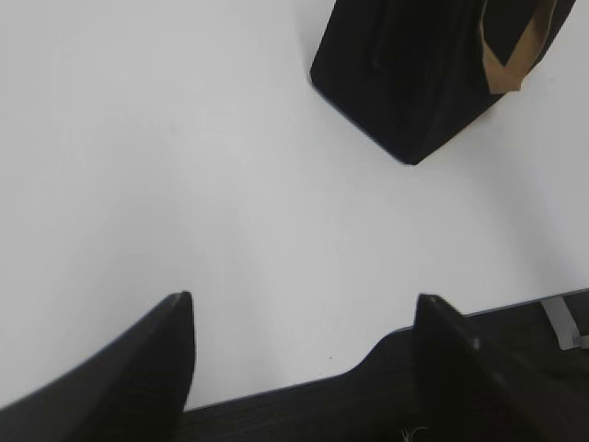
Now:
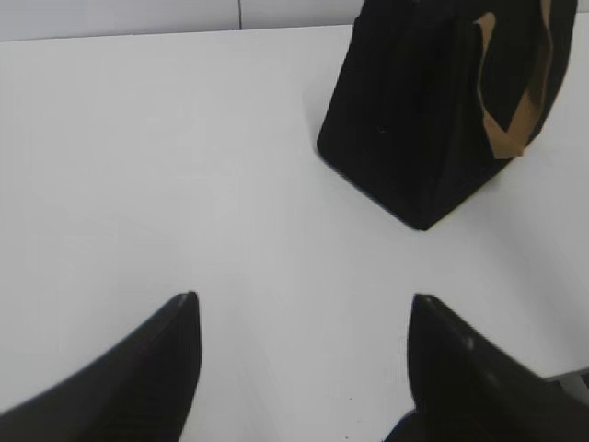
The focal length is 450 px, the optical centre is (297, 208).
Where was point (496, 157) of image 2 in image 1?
[492, 92]
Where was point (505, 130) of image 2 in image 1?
[504, 64]
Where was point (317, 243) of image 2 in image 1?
[308, 180]
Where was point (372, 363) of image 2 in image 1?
[356, 297]
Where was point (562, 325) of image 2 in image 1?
[537, 260]
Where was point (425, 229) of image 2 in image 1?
[415, 164]
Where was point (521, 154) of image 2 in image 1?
[518, 88]
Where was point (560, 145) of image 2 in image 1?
[562, 70]
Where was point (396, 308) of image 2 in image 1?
[381, 244]
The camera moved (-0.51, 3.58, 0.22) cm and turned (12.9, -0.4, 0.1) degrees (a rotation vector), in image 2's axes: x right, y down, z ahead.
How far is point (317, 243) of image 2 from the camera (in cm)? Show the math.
Same point in image 1: (308, 180)
Lens distortion: small
With the camera's turn undone = (308, 180) rotated by (-12.9, 0.4, -0.1) degrees = (311, 282)
Disparity in y = 282 - 243 = 39 px
Pixels from centre = 282 - 208 = 74 px
Depth = (focal length · move down - pixels from centre · move ahead) / disparity = (450 · 3.58 - 74 · 0.22) / 39 = (1611 - 16.28) / 39 = 1594.72 / 39 = 40.9 cm
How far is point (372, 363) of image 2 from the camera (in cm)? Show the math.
Same point in image 1: (356, 297)
Lens distortion: small
With the camera's turn undone = (356, 297) rotated by (-12.9, 0.4, -0.1) degrees = (364, 409)
Disparity in y = 409 - 363 = 46 px
Pixels from centre = 409 - 208 = 201 px
Depth = (focal length · move down - pixels from centre · move ahead) / disparity = (450 · 3.58 - 201 · 0.22) / 46 = (1611 - 44.22) / 46 = 1566.78 / 46 = 34.1 cm
